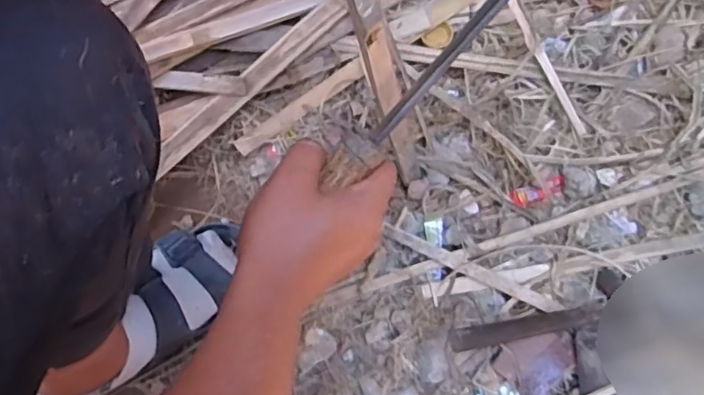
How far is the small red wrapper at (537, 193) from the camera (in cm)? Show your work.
Opposite edges: (510, 200), (564, 181)
True size ≈ 6.8 cm
Size in the image = √((564 − 510)² + (200 − 181)²) = 57 px
Focal length ≈ 590 px
Distance = focal length × true size / size in the image = 590 × 6.8 / 57 = 70.4 cm
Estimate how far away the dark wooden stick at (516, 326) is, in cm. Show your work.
Opposite edges: (449, 342), (600, 311)
True size ≈ 15.3 cm
Size in the image = √((600 − 449)² + (342 − 311)²) = 154 px
Distance = focal length × true size / size in the image = 590 × 15.3 / 154 = 58.6 cm
